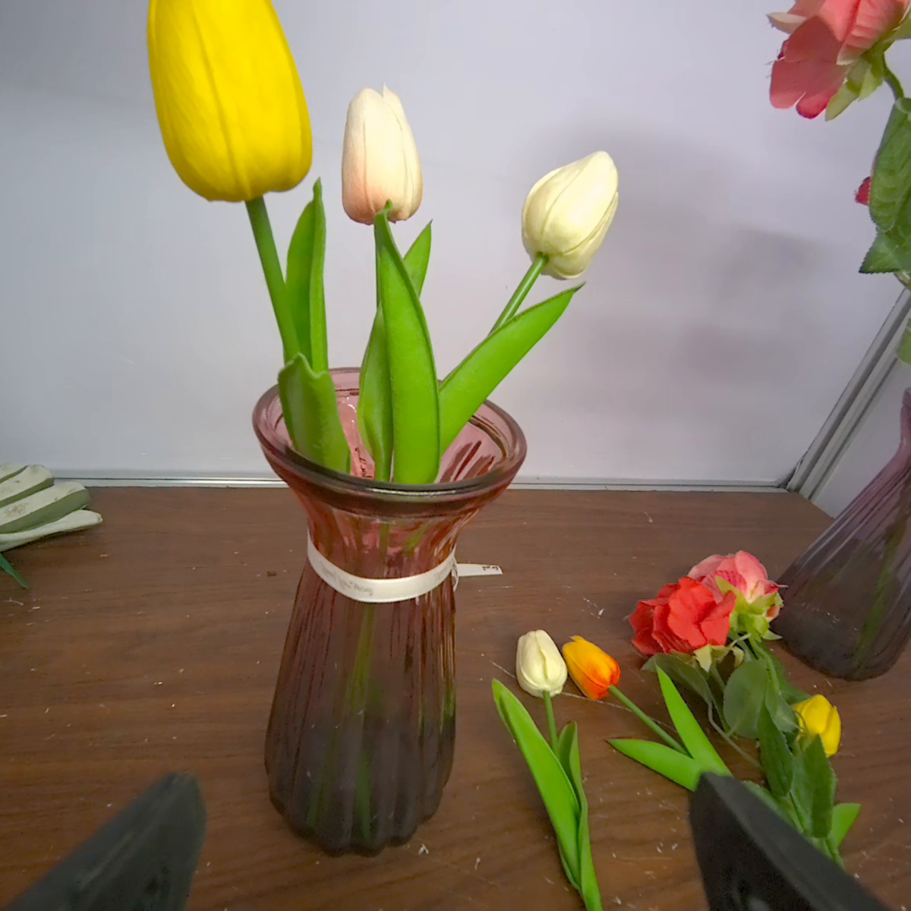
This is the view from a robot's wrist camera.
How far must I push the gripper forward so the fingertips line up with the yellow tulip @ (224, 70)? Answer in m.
0.075 meters
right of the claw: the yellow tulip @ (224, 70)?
No
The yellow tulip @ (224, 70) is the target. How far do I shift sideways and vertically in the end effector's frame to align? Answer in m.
Left by 0.047 meters and up by 0.114 meters
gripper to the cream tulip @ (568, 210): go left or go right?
Right
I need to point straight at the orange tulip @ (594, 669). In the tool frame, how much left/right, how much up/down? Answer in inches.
Right by 4.4 inches and down by 7.4 inches
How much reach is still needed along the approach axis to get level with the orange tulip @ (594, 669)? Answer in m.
0.216 meters
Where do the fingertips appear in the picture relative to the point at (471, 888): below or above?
Above
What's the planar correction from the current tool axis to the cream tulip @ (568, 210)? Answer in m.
Right by 0.050 meters and up by 0.090 meters
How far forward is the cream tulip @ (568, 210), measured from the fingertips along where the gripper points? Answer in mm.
158 millimeters
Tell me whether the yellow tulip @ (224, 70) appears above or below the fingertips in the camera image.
Above
